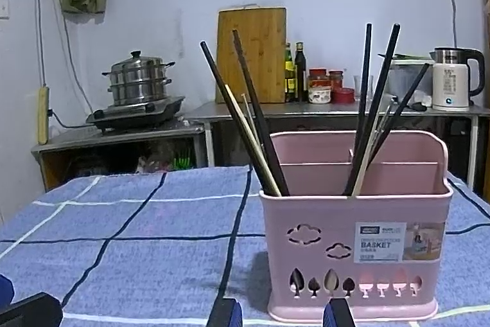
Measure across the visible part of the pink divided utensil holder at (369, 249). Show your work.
Actual span ≈ 13.7 cm
Edge pixels: (264, 228), (445, 224)
Apparent span = √((445 - 264)² + (228 - 224)²) = 181 px
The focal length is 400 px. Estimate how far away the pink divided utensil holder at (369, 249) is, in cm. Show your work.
Distance from the camera = focal length · actual span / apparent span = 400 · 13.7 / 181 = 30.3 cm
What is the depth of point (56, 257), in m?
0.438
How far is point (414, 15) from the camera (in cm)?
158.2
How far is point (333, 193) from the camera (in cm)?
32.3
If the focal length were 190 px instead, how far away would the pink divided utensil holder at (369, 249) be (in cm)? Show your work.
Distance from the camera = focal length · actual span / apparent span = 190 · 13.7 / 181 = 14.4 cm
